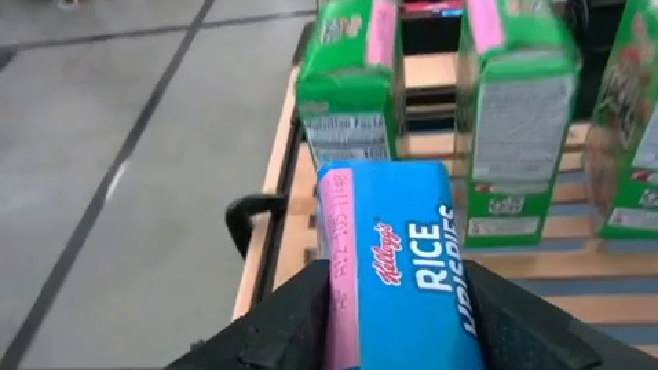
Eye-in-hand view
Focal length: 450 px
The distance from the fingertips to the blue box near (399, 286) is 0.020 metres.
